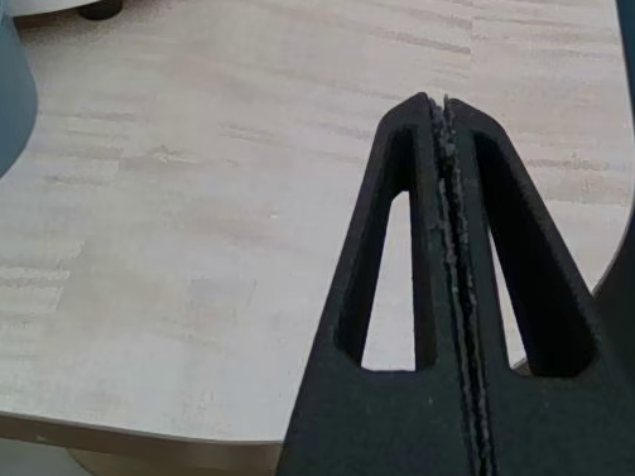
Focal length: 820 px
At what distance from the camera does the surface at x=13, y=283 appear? 26.9 cm
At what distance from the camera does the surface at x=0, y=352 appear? 25.4 cm
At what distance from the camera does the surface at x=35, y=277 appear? 27.2 cm
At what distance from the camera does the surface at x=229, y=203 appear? 29.0 cm
